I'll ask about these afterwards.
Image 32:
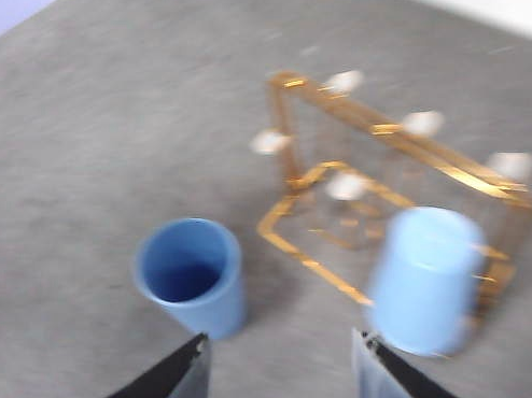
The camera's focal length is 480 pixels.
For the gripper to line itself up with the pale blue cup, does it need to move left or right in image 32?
right
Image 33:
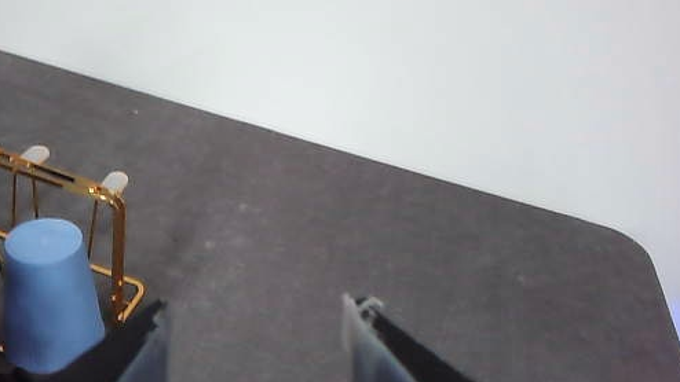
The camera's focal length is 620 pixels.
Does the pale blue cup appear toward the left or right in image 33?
left
